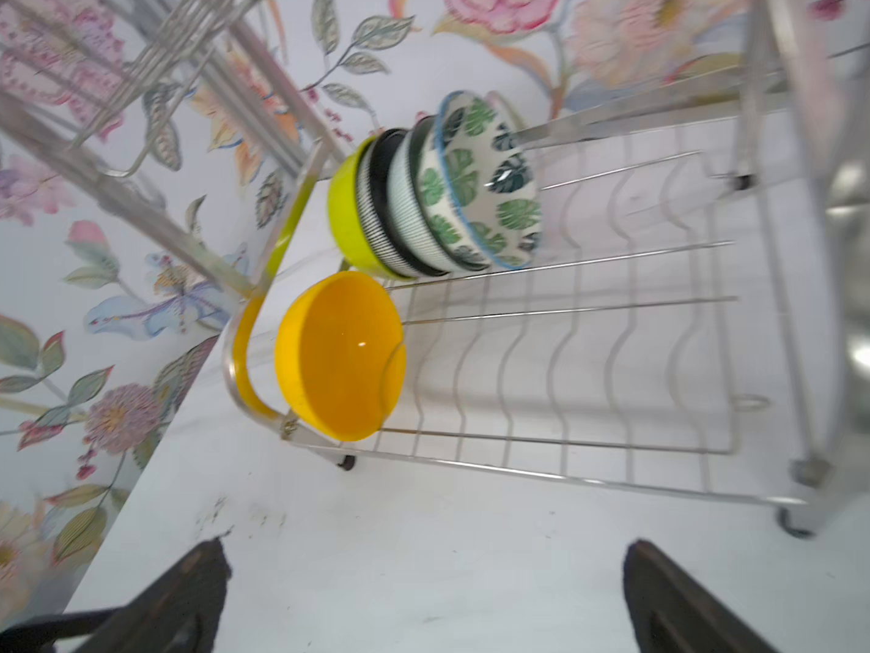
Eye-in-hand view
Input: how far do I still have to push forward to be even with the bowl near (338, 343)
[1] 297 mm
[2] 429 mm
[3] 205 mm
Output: [3] 205 mm
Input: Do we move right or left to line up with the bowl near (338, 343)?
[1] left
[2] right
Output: [1] left
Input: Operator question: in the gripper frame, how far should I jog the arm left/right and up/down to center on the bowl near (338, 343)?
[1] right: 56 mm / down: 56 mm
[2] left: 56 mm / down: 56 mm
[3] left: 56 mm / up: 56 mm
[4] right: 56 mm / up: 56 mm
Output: [2] left: 56 mm / down: 56 mm
